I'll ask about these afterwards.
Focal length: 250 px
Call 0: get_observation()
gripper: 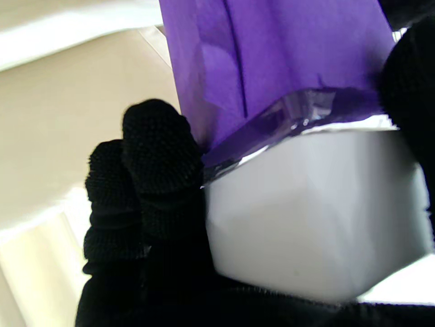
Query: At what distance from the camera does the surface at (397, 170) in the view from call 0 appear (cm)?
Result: The surface at (397, 170) in the view from call 0 appears at a camera distance of 6.1 centimeters.
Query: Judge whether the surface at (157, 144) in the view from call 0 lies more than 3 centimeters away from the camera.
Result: yes
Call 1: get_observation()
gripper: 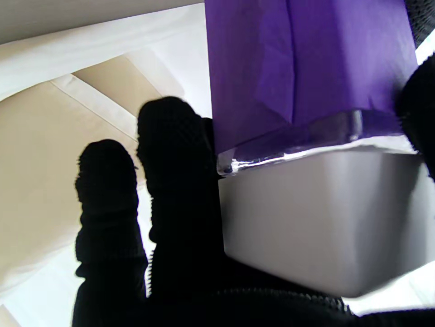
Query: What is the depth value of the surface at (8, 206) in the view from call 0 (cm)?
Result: The estimated depth of the surface at (8, 206) in the view from call 0 from the camera is 30.9 centimeters.
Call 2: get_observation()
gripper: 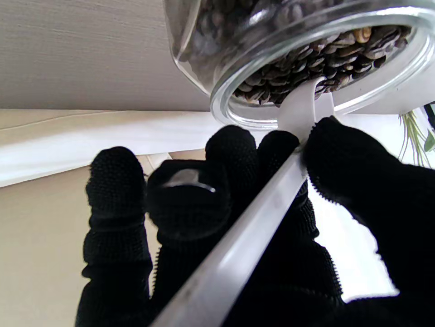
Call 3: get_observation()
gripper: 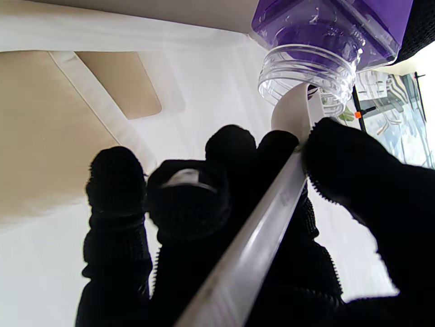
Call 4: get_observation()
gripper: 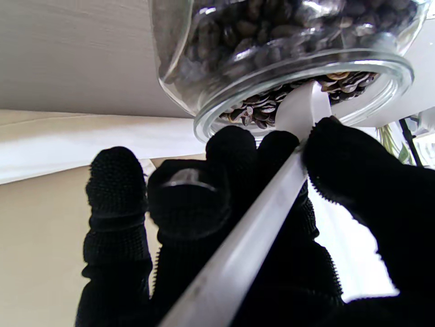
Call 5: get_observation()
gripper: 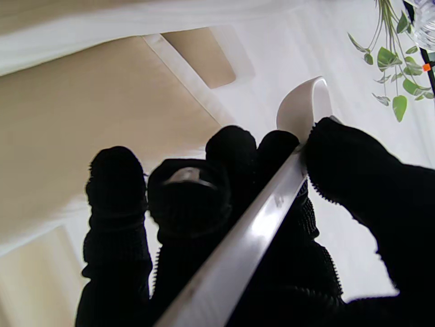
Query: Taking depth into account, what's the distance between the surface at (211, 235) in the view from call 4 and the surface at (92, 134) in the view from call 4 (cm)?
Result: The distance separating the surface at (211, 235) in the view from call 4 and the surface at (92, 134) in the view from call 4 is roughly 32.5 centimeters.
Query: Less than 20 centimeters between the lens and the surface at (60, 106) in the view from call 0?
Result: no
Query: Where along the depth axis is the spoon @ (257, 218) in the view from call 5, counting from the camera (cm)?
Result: By my estimate, the spoon @ (257, 218) in the view from call 5 is 7.1 centimeters from the camera.
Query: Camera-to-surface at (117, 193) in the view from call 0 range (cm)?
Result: The camera's distance to the surface at (117, 193) in the view from call 0 comes out to 9.0 centimeters.
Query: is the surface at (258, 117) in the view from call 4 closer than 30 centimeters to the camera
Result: yes
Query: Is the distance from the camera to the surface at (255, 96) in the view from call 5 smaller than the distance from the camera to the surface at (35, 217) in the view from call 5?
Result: no
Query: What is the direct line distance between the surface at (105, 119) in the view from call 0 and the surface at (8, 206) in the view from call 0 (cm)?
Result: The distance from the surface at (105, 119) in the view from call 0 to the surface at (8, 206) in the view from call 0 is 15.8 centimeters.
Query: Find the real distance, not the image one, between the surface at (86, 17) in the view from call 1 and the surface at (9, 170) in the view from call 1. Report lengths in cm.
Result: The segment joining the surface at (86, 17) in the view from call 1 and the surface at (9, 170) in the view from call 1 has a length of 26.9 centimeters.
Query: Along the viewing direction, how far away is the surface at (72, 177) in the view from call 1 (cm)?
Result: The surface at (72, 177) in the view from call 1 has a depth from the camera of 35.5 centimeters.
